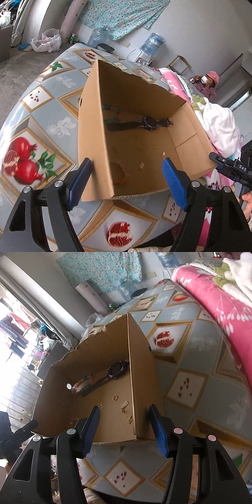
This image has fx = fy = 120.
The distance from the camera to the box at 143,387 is 14.1 centimetres.
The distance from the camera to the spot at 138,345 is 18.7 centimetres.
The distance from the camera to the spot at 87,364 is 32.6 centimetres.
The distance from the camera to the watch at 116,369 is 29.7 centimetres.
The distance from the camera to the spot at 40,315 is 125.7 centimetres.
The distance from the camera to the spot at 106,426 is 24.5 centimetres.
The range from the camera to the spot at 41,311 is 124.1 centimetres.
